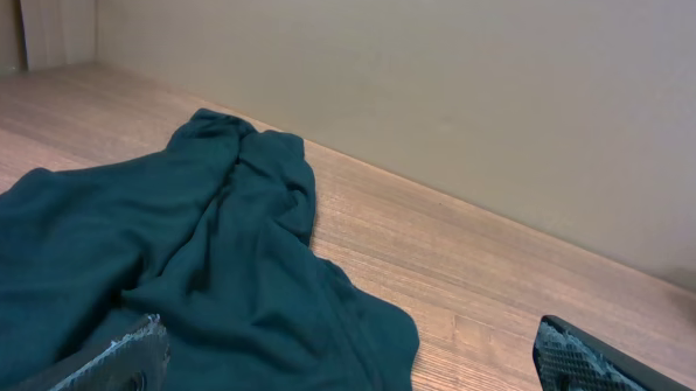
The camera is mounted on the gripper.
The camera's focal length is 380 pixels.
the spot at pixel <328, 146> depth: 629 millimetres
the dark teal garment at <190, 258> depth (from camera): 292 millimetres
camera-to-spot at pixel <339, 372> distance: 250 millimetres
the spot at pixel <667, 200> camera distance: 555 millimetres
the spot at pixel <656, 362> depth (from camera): 413 millimetres
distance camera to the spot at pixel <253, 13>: 560 millimetres
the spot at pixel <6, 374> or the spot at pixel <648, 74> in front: The spot at pixel <6, 374>
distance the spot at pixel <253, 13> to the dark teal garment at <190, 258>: 415 millimetres
